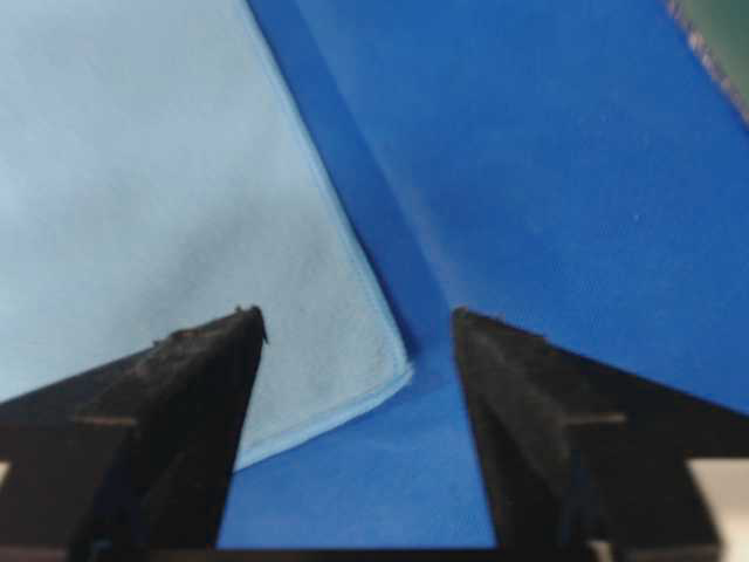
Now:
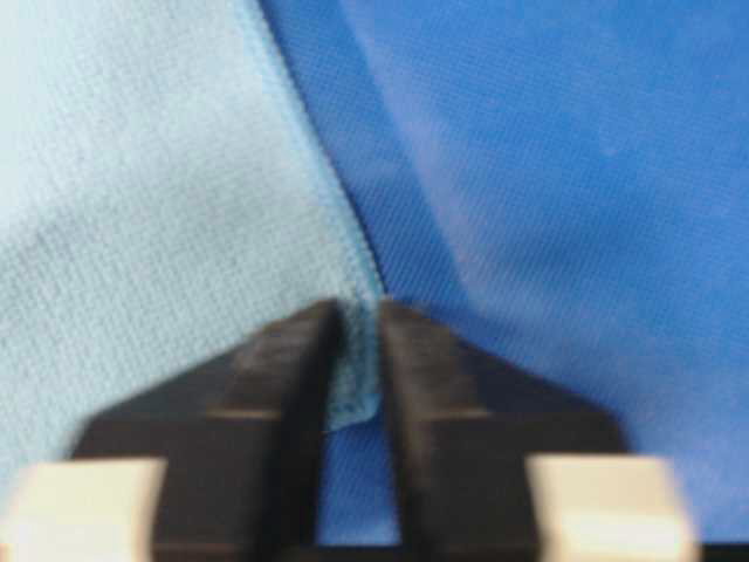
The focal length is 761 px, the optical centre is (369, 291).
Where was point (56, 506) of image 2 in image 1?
moved
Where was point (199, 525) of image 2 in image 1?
on the gripper
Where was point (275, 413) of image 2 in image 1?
on the gripper
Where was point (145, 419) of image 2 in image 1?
on the gripper
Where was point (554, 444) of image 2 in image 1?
on the gripper
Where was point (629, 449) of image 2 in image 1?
on the gripper
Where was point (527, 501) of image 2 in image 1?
on the gripper
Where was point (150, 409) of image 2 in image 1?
on the gripper
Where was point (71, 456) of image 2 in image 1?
on the gripper
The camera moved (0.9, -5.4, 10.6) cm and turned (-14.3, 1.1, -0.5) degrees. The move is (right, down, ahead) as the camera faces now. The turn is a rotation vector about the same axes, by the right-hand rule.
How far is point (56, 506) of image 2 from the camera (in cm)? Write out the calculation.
Match in image 1: it moved, so can't triangulate
Estimated depth ~ 7.7 cm
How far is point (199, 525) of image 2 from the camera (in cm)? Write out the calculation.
Match in image 1: it moves with the camera, so can't triangulate
Estimated depth ~ 7.7 cm
